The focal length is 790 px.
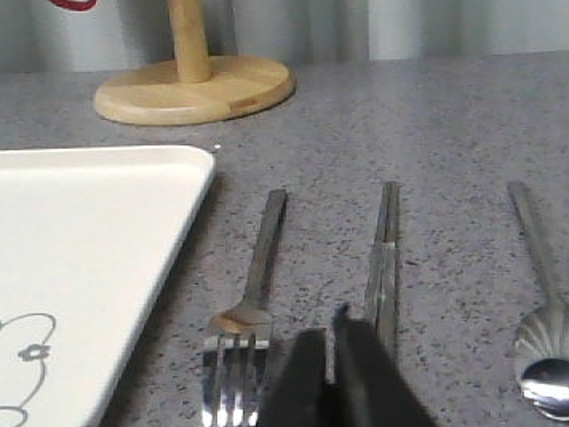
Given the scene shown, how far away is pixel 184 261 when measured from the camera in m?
0.365

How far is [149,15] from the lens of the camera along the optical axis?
678 millimetres

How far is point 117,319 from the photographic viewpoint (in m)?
0.322

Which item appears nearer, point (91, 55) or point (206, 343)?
point (206, 343)

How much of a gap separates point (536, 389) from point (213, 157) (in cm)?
27.3

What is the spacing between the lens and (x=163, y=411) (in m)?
0.271

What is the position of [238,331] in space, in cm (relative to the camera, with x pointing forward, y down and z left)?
(28.4, 4.2, 1.6)

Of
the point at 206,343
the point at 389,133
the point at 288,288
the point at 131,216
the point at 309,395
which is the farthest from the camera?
the point at 389,133

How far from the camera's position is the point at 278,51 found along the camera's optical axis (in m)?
0.670

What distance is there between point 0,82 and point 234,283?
1.375ft

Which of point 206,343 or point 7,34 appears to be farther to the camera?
point 7,34

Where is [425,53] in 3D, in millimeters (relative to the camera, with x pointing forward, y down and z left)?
(658, -136, -120)

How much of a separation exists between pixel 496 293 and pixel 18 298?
0.200 m

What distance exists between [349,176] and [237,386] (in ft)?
0.628

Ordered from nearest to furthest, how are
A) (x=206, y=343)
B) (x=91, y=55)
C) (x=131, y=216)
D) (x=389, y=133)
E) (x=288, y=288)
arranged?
(x=206, y=343) < (x=288, y=288) < (x=131, y=216) < (x=389, y=133) < (x=91, y=55)

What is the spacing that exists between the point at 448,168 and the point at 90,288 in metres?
0.204

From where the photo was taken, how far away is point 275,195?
420mm

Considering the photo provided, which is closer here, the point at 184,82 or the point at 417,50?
the point at 184,82

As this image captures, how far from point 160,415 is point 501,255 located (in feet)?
0.536

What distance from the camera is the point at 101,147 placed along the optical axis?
472 mm

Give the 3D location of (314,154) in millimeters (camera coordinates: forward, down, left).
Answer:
(471, -36, -18)

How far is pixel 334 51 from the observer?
26.55 inches

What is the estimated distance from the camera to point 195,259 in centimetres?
36.6
